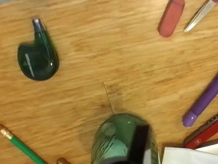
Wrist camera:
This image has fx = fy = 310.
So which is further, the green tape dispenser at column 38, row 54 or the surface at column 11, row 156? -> The surface at column 11, row 156.
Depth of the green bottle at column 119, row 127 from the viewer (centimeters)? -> 45.0 cm.
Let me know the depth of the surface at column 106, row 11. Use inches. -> 17.4 in.
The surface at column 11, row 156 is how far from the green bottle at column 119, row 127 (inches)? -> 7.8 in.
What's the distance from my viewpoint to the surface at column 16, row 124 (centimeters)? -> 51.7 cm.
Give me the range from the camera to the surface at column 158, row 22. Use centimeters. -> 44.3 cm.
